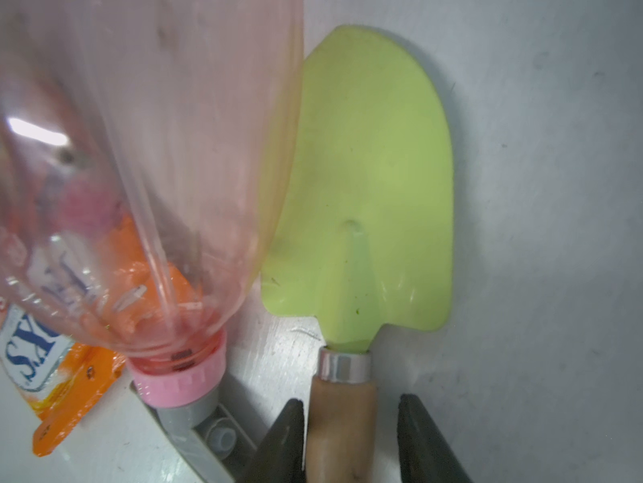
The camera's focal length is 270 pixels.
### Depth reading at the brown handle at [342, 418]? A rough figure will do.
About 8cm from the camera.

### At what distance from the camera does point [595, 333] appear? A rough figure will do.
Its depth is about 7cm.

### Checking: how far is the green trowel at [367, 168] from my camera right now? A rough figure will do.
Estimated at 9cm.

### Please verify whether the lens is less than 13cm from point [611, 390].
yes

